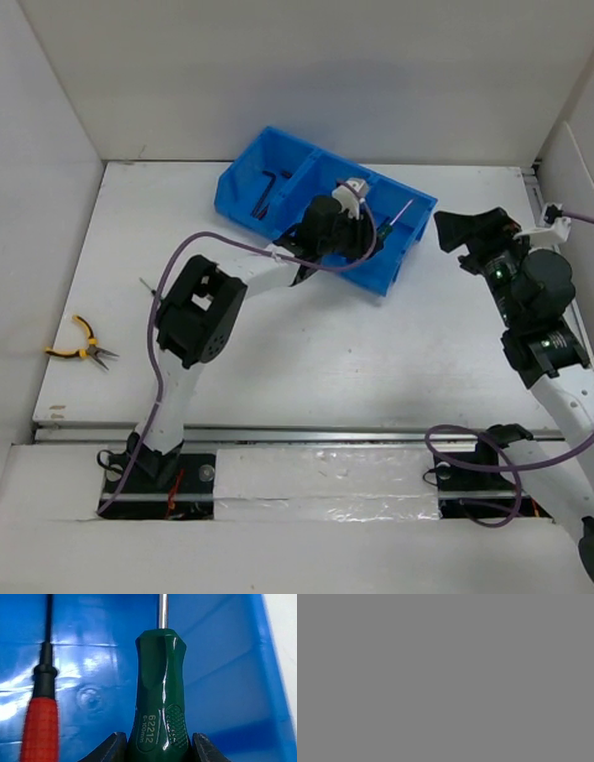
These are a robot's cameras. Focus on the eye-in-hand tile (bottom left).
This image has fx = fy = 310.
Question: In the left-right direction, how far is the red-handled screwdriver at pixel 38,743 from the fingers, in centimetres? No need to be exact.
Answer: I need to move sideways to line up with the red-handled screwdriver at pixel 38,743, and the move is 7 centimetres to the left.

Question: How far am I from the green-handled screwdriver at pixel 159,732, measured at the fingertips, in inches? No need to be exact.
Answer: The Euclidean distance from the gripper fingertips to the green-handled screwdriver at pixel 159,732 is 1 inch.

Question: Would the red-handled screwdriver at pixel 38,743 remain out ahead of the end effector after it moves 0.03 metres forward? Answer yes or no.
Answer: No.

